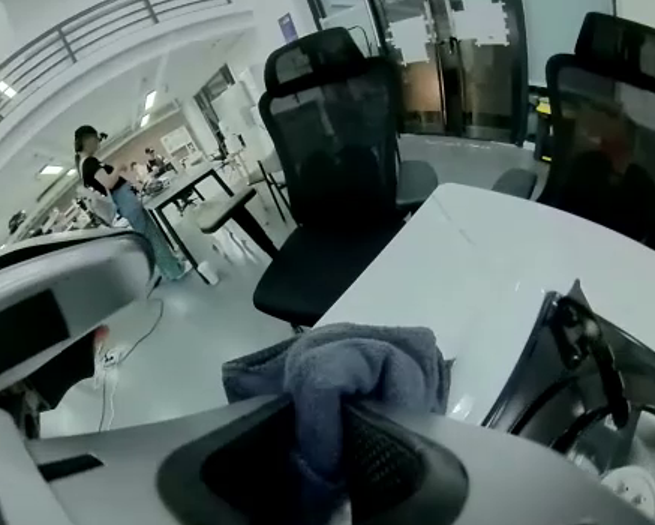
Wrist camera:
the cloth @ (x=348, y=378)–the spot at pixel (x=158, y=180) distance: 225.8 cm
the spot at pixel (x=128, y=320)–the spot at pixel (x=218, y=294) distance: 116.0 cm
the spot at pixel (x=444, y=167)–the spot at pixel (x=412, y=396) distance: 251.6 cm
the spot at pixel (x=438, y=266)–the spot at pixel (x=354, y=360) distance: 22.1 cm
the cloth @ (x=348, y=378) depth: 9.0 cm
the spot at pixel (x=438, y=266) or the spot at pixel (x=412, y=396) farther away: the spot at pixel (x=438, y=266)
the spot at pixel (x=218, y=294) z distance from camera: 160.0 cm
